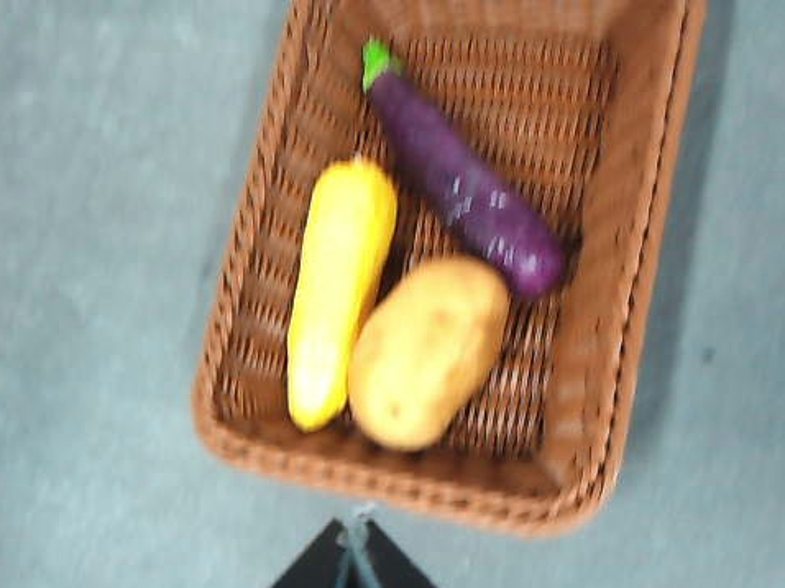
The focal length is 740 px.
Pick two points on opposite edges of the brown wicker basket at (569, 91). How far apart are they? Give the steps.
Real size: about 19.3 cm
Edge pixels: (241, 195), (654, 275)
Size in pixels = sqrt((654 - 241)^2 + (275 - 195)^2) = 421 px
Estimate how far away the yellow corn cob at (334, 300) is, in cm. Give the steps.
Real size: about 13.4 cm
Edge pixels: (309, 429), (363, 160)
Size in pixels = sqrt((363 - 309)^2 + (429 - 160)^2) = 274 px
Depth = focal length * real size / size in pixels = 740 * 13.4 / 274 = 36.2 cm
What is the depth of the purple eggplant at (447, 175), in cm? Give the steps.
Real size: about 2.9 cm
Edge pixels: (426, 196), (473, 152)
Size in pixels = sqrt((473 - 426)^2 + (196 - 152)^2) = 64 px
Depth = focal length * real size / size in pixels = 740 * 2.9 / 64 = 33.5 cm
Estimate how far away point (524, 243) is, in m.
0.337
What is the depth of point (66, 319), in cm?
43.6
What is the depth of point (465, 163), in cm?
35.0
